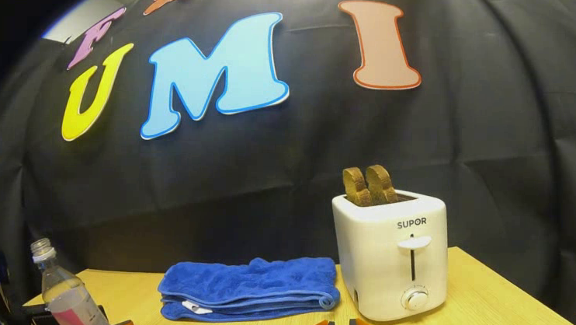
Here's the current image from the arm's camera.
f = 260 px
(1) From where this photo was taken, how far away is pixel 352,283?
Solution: 28.8 cm
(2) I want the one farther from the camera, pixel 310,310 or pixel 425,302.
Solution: Pixel 310,310
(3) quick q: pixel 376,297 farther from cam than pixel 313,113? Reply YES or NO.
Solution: NO
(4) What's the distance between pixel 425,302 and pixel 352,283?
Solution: 10.6 cm
